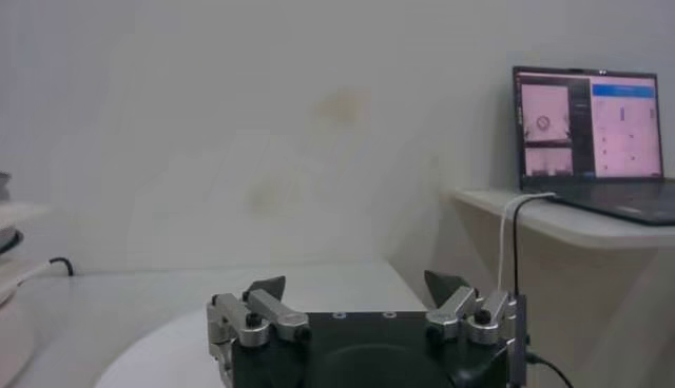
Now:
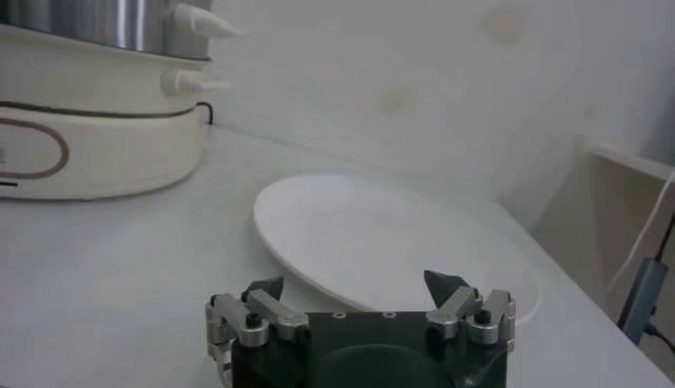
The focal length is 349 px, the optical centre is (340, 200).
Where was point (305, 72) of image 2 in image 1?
[162, 197]
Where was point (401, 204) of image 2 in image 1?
hidden
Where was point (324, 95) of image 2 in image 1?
[188, 214]
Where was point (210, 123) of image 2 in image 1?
[70, 275]
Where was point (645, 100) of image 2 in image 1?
[474, 142]
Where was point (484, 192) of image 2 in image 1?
[373, 258]
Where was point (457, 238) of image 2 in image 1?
hidden
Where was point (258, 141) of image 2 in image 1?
[129, 281]
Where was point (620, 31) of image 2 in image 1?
[433, 94]
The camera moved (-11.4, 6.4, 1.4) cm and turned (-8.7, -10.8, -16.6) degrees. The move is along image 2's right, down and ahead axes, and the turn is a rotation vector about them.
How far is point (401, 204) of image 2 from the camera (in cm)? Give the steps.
Match in image 1: hidden, so can't triangulate
Estimated depth ≈ 51.2 cm
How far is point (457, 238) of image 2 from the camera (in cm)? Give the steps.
Match in image 1: hidden, so can't triangulate
Estimated depth ≈ 45.3 cm
